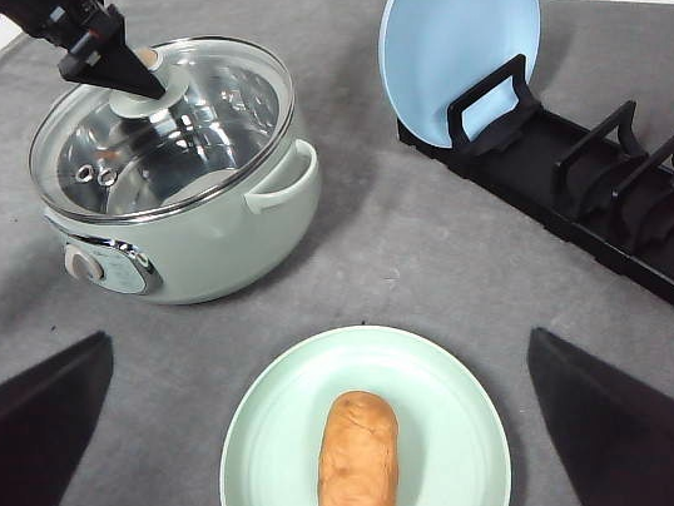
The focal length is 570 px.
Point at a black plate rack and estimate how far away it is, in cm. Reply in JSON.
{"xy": [564, 188], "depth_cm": 49.0}
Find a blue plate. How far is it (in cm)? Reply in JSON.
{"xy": [461, 13], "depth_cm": 56.0}
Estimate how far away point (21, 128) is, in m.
0.782
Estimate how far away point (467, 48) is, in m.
0.575
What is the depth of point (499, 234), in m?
0.520
